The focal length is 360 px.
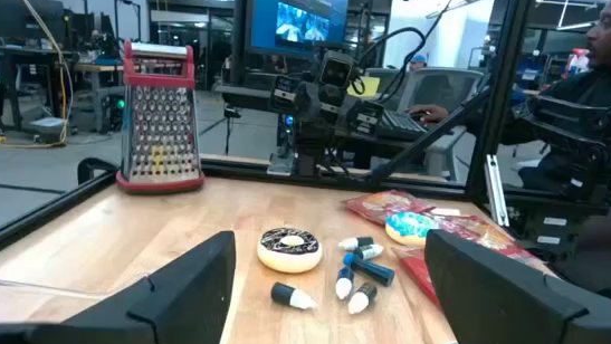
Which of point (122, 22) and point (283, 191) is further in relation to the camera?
point (122, 22)

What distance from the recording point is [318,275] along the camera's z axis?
0.444 m

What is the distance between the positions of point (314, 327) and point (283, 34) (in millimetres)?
1044

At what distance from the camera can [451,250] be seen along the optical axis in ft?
0.300

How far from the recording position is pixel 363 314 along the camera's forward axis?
1.251ft

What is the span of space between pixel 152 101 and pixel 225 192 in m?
0.207

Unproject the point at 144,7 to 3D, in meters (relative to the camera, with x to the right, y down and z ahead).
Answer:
(-2.135, -2.183, 4.751)

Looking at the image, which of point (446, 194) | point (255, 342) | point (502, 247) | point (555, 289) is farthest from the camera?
point (446, 194)

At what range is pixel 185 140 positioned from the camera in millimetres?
650

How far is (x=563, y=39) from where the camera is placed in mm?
4744

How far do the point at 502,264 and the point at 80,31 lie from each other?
538.4 cm

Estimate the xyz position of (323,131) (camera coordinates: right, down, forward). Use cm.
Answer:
(3.5, -8.2, 73.9)

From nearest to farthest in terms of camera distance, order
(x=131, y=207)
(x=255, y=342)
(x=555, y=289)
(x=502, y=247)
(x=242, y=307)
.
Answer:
(x=555, y=289) < (x=255, y=342) < (x=242, y=307) < (x=502, y=247) < (x=131, y=207)

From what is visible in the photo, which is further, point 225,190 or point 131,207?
point 225,190

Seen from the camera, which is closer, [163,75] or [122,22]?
[163,75]

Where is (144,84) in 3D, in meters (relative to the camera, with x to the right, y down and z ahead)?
(-0.266, -0.145, 0.592)

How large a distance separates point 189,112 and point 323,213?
0.299 m

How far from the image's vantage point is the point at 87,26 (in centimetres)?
439.7

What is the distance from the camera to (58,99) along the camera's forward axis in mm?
4175

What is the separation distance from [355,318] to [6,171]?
3.675 m

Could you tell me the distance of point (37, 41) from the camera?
3.833 m

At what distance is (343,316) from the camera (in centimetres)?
37.4

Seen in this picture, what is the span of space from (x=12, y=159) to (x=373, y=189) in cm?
384.4
